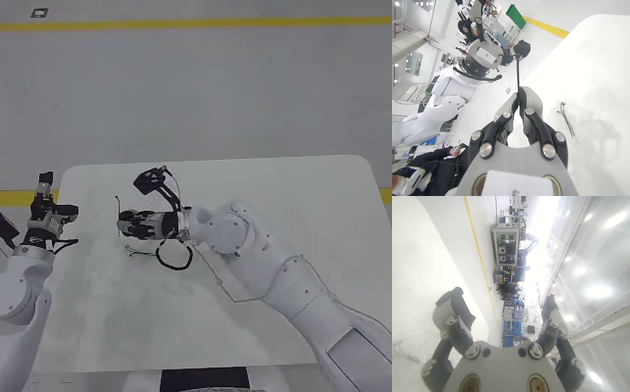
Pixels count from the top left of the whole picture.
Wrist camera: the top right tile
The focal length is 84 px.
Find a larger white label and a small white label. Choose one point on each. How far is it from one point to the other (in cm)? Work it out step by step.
Larger white label: at (518, 185), depth ≈ 4.3 cm
Small white label: at (485, 55), depth ≈ 18.1 cm
Difference across the image ≈ 14.8 cm
Depth difference = 18.1 − 4.3 = 13.8 cm
Distance = √(difference across the image² + depth difference²) = √(14.8² + 13.8²) = 20.2 cm
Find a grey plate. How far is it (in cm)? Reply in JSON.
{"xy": [475, 47], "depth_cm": 16.6}
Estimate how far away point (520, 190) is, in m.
0.042
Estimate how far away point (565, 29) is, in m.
1.260
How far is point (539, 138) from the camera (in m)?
0.065
